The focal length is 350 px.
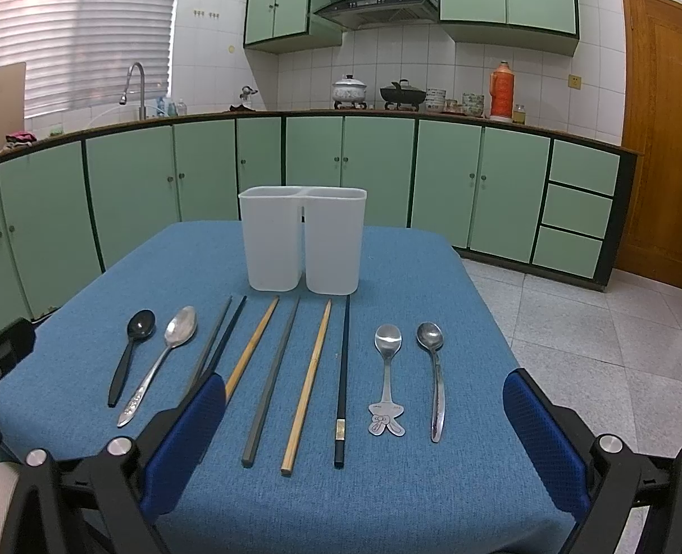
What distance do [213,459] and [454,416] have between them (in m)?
0.187

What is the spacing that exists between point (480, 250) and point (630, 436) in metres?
1.285

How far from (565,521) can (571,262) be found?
69.20 inches

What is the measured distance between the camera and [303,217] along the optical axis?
0.410 meters

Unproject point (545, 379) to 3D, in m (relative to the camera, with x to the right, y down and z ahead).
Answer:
(0.676, 0.347, 0.974)

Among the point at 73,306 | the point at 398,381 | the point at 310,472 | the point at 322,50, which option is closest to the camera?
the point at 310,472

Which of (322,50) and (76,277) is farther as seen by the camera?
(322,50)

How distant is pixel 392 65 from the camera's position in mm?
2133

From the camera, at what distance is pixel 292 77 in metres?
2.571

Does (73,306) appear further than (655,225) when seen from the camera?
No

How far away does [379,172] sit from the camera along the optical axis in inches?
76.51

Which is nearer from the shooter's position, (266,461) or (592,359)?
(266,461)

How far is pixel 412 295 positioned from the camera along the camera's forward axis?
43.2cm

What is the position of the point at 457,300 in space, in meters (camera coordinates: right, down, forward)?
(0.148, 0.030, 0.423)

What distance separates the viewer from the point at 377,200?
2027 mm

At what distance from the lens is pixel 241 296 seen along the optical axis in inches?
16.79

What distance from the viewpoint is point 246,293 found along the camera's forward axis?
0.433 meters

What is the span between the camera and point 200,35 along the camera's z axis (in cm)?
185.5

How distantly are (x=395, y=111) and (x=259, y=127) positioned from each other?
857 mm

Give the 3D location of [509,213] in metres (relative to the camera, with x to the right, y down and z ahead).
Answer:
(0.872, -0.335, 1.630)

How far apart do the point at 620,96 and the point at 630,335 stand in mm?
1489

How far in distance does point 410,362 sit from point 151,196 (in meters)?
1.602

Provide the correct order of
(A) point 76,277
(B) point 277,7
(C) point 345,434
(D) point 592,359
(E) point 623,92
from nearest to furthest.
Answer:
(C) point 345,434 → (D) point 592,359 → (A) point 76,277 → (E) point 623,92 → (B) point 277,7
